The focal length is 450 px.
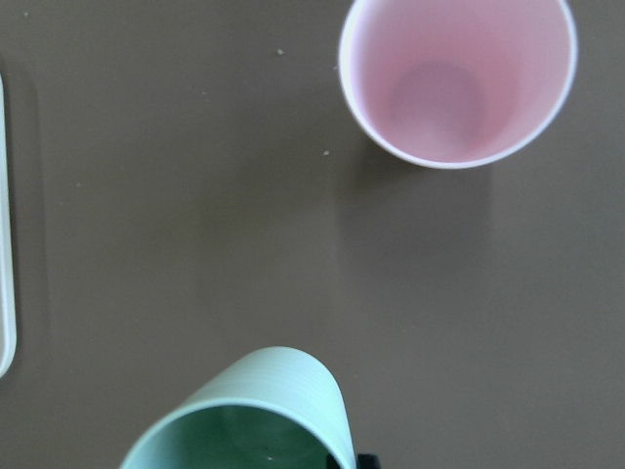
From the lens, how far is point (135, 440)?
10.72 inches

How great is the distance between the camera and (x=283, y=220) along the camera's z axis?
0.818 feet

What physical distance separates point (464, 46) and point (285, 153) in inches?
4.08

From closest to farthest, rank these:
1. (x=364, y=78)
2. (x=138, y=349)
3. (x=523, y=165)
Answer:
(x=364, y=78)
(x=523, y=165)
(x=138, y=349)

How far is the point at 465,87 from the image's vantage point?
227 mm

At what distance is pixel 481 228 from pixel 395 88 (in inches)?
3.31

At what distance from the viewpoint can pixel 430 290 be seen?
0.236 m

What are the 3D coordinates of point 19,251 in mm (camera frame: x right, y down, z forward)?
(-185, 12, 283)

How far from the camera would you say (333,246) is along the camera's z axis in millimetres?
245

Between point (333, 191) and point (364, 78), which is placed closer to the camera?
point (364, 78)

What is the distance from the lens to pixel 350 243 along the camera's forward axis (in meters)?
0.243

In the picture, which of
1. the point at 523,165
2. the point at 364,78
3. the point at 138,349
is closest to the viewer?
the point at 364,78

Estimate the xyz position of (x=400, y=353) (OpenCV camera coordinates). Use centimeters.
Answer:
(4.6, 6.4, 23.9)

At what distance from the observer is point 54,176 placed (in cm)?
27.6

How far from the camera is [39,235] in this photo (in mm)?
279

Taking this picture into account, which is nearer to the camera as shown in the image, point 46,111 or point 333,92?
point 333,92

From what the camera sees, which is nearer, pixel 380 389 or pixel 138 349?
pixel 380 389

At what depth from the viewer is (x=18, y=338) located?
0.934 ft

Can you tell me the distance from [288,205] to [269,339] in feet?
0.249

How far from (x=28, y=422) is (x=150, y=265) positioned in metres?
0.134

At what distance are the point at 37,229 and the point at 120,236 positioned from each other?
0.057 metres

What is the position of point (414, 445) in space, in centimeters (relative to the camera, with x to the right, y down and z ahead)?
(5.4, 11.3, 24.0)

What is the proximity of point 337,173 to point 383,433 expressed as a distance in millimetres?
142
